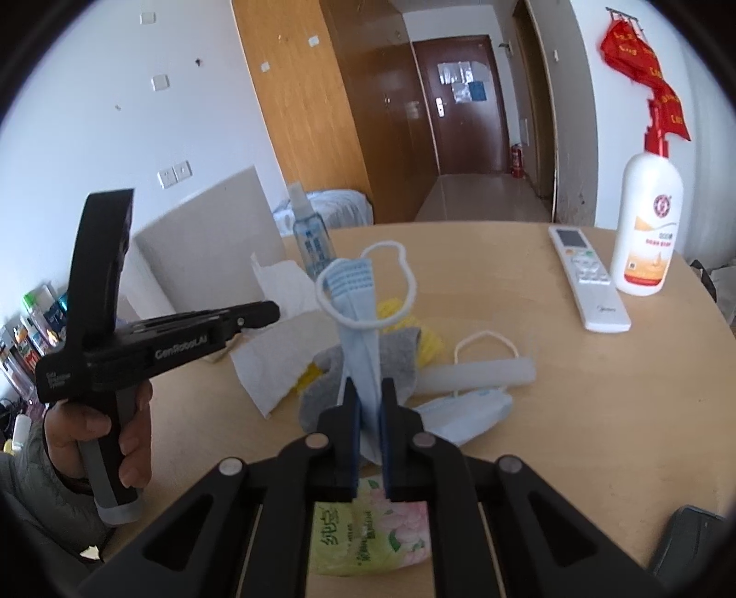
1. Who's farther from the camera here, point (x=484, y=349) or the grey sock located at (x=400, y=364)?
Point (x=484, y=349).
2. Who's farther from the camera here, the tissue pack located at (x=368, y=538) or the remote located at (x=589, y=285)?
The remote.
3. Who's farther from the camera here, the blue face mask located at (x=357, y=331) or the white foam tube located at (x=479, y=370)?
The white foam tube.
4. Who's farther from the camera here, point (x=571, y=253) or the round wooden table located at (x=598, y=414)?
Point (x=571, y=253).
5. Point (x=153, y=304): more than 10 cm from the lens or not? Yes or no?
Yes.
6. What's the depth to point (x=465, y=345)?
21.5 cm.
